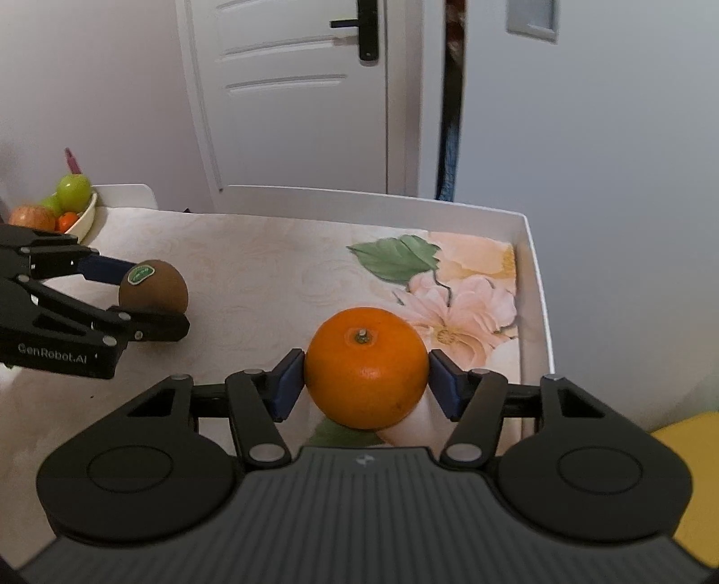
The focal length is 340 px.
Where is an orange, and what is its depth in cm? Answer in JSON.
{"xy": [366, 366], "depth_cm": 11.6}
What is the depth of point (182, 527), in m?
0.034
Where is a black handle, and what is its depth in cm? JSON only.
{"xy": [359, 27], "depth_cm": 82.9}
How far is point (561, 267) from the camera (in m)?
0.337
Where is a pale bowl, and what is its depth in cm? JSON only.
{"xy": [88, 215], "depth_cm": 30.3}
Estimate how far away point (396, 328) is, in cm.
12.7
